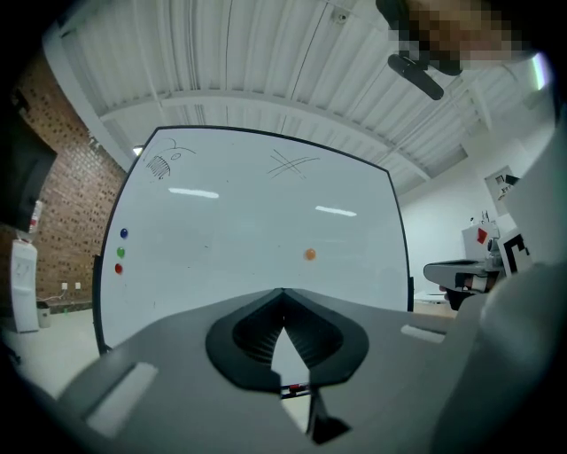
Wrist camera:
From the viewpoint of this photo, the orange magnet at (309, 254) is 38.3 centimetres away.
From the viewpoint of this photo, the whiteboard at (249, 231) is 36.1 centimetres away.
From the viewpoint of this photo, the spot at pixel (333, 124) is 139.9 centimetres away.
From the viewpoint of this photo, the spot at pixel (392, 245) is 47.8 centimetres away.
